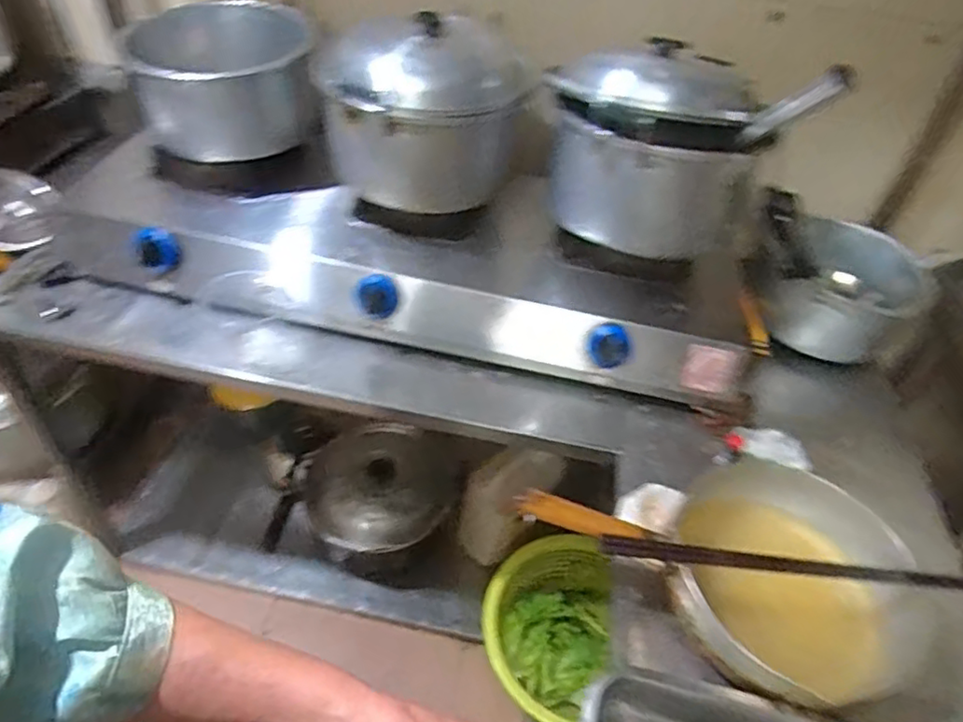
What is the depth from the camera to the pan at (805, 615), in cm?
64.7
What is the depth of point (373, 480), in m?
1.226
